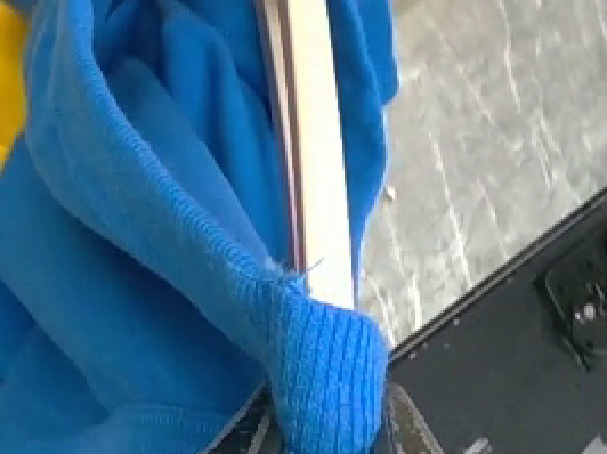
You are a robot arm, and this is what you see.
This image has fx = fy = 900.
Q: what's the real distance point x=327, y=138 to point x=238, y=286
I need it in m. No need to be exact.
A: About 0.03 m.
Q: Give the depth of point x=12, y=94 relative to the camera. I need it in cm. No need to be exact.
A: About 40 cm.
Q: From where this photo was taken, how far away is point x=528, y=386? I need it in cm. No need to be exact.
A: About 52 cm.
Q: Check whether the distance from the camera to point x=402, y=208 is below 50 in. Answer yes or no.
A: Yes.
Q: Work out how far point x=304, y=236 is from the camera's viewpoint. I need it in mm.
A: About 135 mm.
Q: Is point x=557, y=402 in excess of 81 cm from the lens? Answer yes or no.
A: No.
